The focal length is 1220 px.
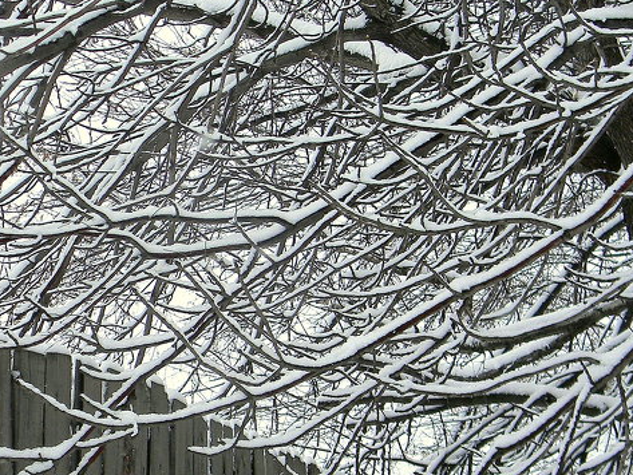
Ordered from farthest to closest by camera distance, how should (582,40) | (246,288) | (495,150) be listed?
1. (495,150)
2. (582,40)
3. (246,288)

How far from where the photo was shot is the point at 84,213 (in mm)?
3473

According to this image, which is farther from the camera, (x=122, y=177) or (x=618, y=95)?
(x=122, y=177)

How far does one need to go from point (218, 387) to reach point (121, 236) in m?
4.91

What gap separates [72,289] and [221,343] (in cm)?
303

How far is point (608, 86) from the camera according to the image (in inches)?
139

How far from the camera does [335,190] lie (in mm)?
4572

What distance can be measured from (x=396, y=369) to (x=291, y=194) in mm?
1993

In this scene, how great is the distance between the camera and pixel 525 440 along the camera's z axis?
3953 mm

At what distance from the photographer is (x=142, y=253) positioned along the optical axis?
133 inches

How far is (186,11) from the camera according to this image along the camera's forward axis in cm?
537

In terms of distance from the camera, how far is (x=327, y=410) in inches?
165

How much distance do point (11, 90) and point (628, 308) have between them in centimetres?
242

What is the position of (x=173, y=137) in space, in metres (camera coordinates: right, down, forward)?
(-0.53, -0.37, 4.49)

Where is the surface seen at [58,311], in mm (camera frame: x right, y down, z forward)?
(-988, 281, 4624)

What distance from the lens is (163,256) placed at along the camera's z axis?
3438mm

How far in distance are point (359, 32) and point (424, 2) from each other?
0.45 m

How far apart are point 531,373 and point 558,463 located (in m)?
0.72

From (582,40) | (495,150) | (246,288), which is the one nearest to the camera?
(246,288)

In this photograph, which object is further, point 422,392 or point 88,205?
point 422,392

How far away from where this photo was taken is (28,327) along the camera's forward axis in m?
4.47

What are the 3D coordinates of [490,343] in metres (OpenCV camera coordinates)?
(0.54, 0.33, 3.83)

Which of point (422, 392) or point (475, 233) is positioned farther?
point (475, 233)
